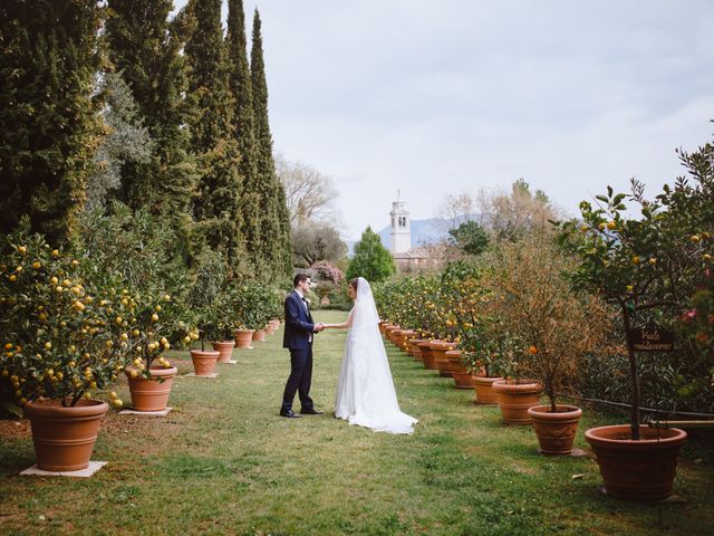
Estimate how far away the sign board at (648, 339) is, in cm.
515.6
